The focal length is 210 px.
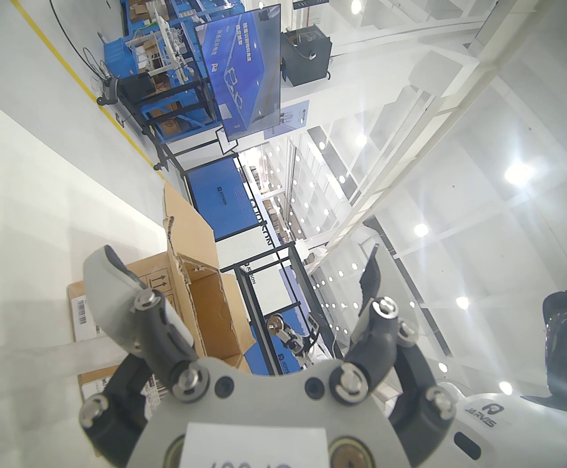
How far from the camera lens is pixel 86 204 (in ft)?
1.300

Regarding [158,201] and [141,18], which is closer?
[158,201]

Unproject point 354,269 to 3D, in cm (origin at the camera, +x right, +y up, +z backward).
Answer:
(246.2, -92.6, -623.9)

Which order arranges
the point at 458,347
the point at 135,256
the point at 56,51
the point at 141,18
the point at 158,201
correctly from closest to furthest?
the point at 135,256 → the point at 56,51 → the point at 158,201 → the point at 141,18 → the point at 458,347

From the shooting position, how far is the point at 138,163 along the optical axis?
2275mm

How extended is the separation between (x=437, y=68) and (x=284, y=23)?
273.3 cm

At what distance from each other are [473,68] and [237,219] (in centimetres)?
467.6

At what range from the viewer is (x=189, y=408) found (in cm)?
5.6

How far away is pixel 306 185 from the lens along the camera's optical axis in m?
6.042

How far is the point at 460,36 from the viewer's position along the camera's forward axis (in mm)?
3146

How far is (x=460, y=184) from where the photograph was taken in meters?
4.069

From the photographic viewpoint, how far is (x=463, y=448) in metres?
0.314

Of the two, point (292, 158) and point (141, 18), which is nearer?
point (141, 18)

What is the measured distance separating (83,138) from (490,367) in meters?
7.253

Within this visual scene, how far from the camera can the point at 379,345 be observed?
6.8cm

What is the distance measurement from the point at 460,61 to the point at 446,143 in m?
1.550

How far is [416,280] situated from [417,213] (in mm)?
1783

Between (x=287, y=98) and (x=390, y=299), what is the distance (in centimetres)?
381.2

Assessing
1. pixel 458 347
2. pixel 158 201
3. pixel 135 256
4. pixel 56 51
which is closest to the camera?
pixel 135 256

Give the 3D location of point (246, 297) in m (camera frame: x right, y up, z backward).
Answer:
(-0.136, -0.324, -1.160)

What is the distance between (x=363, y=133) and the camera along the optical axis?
15.318 ft

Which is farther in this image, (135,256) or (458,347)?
(458,347)

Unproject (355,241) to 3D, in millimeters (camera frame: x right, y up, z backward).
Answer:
(2520, -102, -6324)
